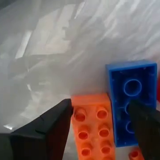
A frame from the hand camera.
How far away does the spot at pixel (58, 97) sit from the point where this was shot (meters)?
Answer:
0.121 m
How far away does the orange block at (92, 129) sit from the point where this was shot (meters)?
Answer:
0.110 m
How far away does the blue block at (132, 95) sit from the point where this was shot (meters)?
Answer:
0.100 m
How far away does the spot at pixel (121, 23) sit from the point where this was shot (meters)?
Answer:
0.101 m
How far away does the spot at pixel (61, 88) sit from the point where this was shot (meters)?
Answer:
0.118 m
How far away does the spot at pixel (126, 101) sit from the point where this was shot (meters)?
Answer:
0.104 m
